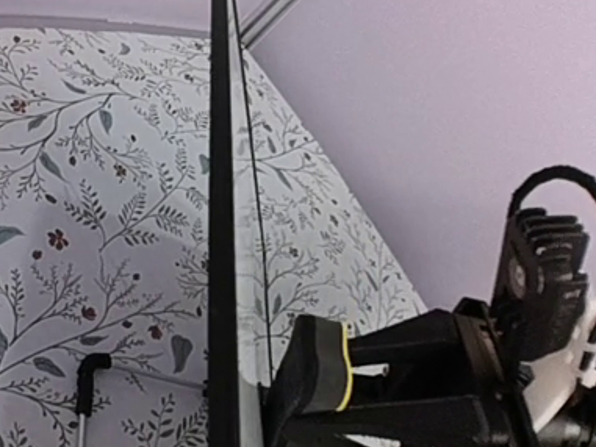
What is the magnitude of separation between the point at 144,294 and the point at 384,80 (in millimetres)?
527

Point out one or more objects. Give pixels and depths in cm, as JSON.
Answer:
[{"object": "whiteboard", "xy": [224, 216], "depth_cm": 11.9}]

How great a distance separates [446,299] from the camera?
788 mm

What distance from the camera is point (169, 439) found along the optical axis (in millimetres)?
335

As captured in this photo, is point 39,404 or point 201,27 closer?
point 39,404

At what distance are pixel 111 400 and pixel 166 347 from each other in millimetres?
68

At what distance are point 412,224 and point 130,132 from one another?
0.460 meters

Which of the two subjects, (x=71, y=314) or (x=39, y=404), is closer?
(x=39, y=404)

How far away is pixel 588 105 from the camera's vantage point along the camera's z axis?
2.108ft

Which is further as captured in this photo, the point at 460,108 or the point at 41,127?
the point at 460,108

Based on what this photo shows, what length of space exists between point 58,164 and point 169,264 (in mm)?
123

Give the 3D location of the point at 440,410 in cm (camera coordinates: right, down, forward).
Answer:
(5.8, 7.2, 19.8)

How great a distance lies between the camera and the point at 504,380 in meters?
0.219

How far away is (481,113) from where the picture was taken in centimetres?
71.6

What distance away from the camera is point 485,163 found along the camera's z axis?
0.726 meters

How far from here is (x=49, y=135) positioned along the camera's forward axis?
15.95 inches

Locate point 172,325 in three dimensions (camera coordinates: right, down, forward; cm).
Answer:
(-9.5, 7.8, 39.4)

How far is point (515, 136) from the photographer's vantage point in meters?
0.699
